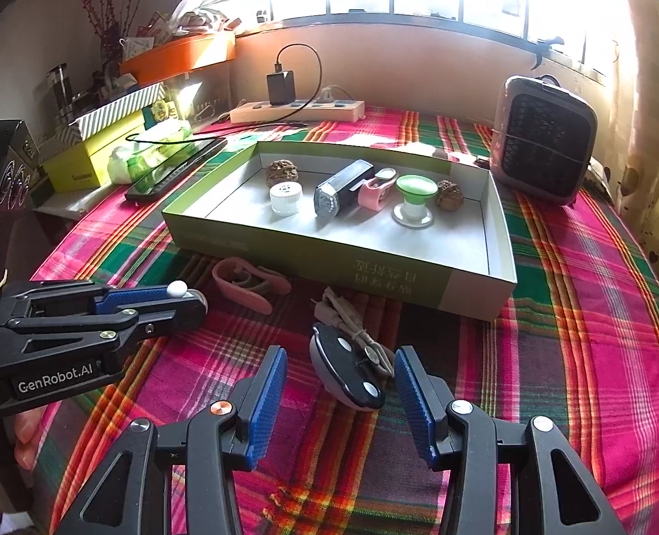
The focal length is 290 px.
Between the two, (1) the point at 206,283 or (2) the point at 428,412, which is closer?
(2) the point at 428,412

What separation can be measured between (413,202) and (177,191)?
263 millimetres

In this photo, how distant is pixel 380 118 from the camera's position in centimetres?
45.6

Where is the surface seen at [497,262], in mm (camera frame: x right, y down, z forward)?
(110, -5, 164)

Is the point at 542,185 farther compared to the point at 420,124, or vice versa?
the point at 420,124

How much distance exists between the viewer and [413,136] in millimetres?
384

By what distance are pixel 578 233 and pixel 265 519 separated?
35.2cm

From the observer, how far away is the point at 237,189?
0.897 feet

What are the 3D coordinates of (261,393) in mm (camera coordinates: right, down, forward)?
(-23, 41, 85)

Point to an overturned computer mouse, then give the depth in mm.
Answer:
(346, 373), 107 mm

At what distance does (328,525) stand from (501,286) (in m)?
0.14

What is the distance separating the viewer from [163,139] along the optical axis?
13.84 inches

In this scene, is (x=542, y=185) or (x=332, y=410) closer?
(x=332, y=410)

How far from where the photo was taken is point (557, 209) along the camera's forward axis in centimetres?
24.6

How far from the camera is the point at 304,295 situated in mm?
175

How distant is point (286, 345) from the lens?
0.15 meters

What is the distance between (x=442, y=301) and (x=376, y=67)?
555 mm

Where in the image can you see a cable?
(340, 315)

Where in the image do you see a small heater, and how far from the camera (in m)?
[543,140], 0.210 m

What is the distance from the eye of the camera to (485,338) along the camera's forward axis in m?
0.14
